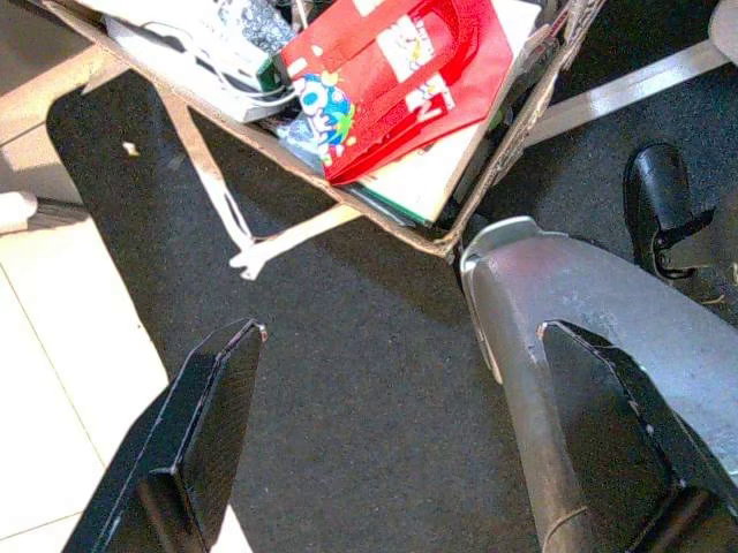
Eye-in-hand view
The actual distance between the red bag @ (405, 68) and the point at (174, 536) is close to forty-two centimetres.
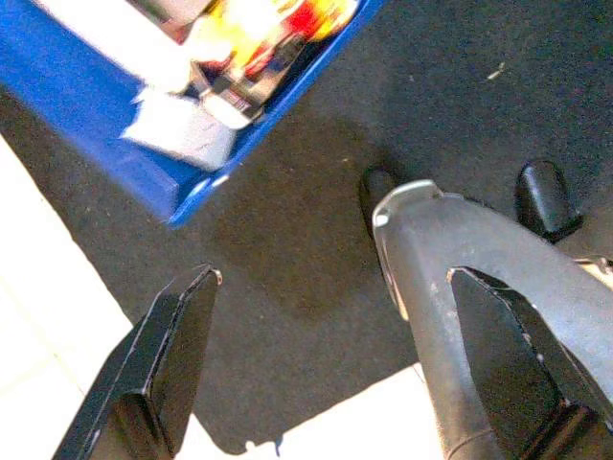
The actual distance between the black mat @ (286, 240) and the point at (299, 166) is close to twelve centimetres.
